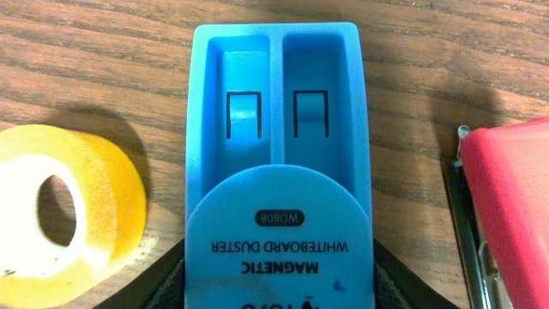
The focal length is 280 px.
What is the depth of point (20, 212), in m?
0.09
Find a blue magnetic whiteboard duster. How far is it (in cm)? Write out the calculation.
Pixel: (279, 129)
Edge pixels: (185, 165), (371, 165)
Span in the image = 371 - 185 = 186 px
True span ~ 5.4 cm
Distance from the camera = focal length * true span / span in the image = 280 * 5.4 / 186 = 8.1 cm
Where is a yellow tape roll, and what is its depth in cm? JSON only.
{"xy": [64, 206], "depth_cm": 10.4}
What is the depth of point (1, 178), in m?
0.09
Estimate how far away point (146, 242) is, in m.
0.10
